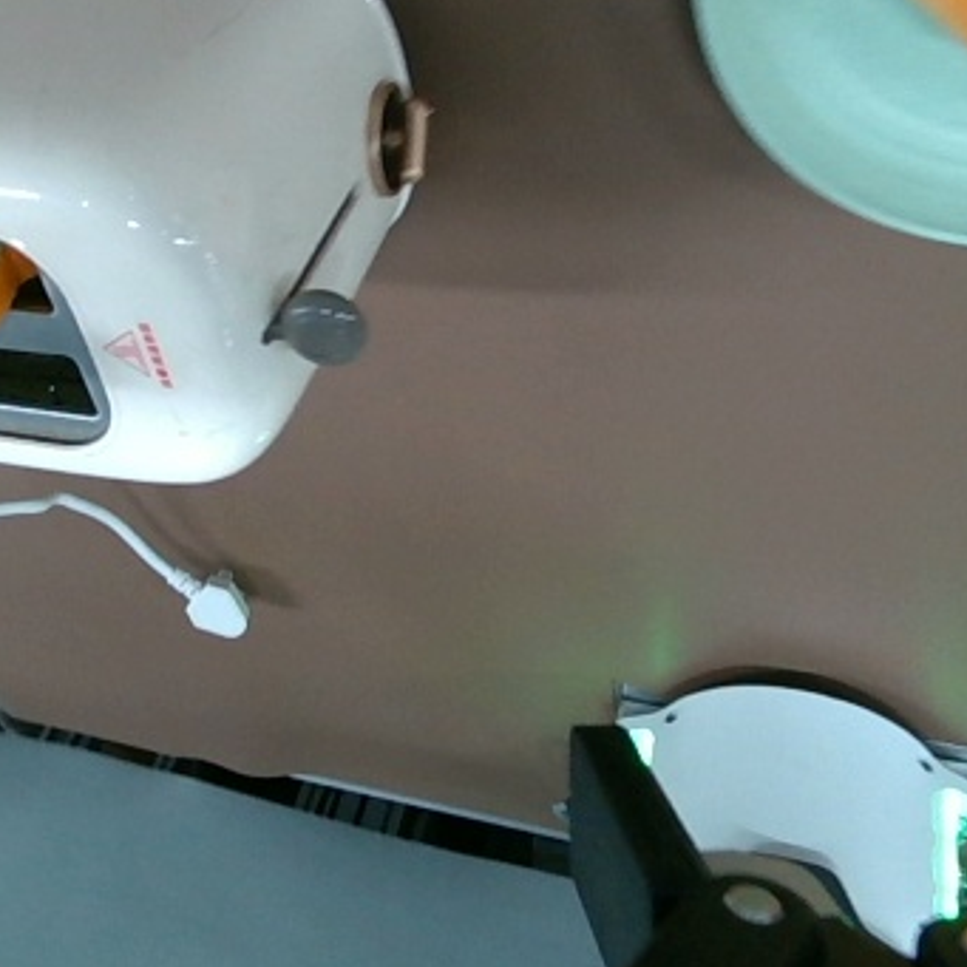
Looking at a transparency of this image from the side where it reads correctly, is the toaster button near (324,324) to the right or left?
left
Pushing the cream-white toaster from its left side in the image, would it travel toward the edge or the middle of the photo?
the middle
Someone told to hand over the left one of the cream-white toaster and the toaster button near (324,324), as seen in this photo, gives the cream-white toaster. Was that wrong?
no
